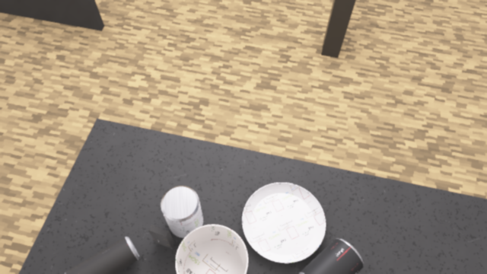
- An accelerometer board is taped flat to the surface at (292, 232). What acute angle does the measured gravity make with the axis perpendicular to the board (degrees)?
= 0
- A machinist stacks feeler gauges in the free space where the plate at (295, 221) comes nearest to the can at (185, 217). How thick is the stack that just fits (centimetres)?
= 8
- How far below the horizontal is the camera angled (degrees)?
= 59
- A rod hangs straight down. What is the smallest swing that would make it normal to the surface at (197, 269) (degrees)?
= 0
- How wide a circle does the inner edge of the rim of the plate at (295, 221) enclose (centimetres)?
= 17
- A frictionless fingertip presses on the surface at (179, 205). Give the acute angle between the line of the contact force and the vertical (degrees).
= 0
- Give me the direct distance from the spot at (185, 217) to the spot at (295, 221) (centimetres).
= 25
